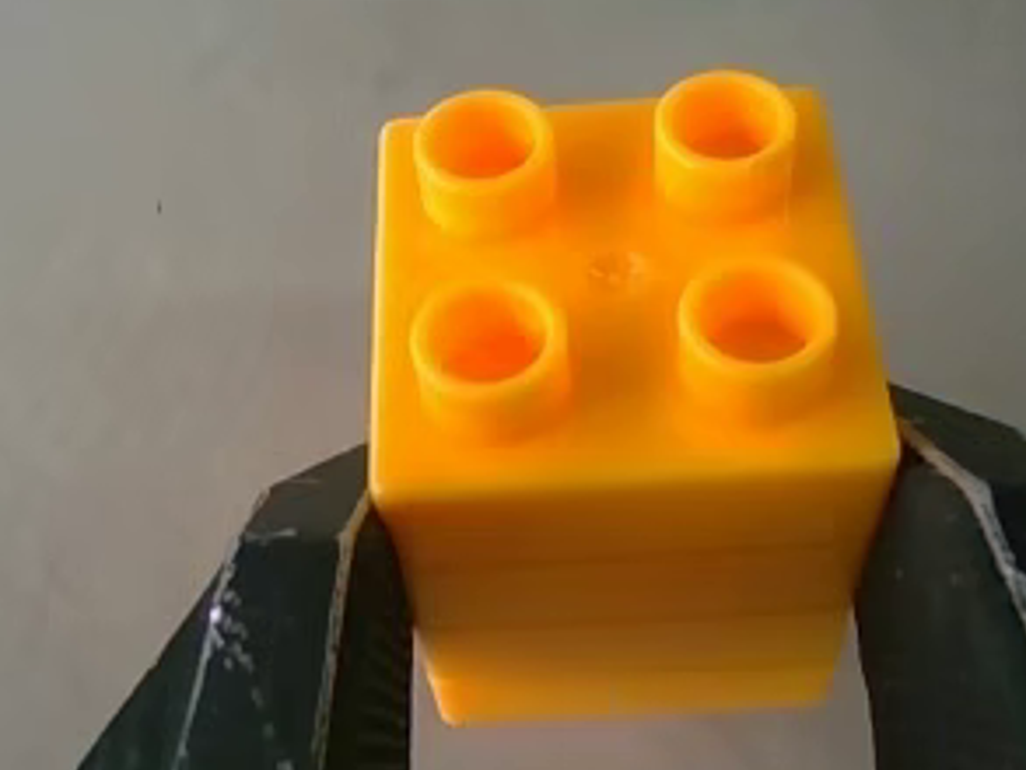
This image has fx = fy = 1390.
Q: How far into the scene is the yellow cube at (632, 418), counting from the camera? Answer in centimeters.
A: Depth: 8.6 cm.
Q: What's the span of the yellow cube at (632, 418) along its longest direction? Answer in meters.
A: around 0.047 m
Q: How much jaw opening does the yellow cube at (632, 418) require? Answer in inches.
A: I'd put it at 1.3 in.
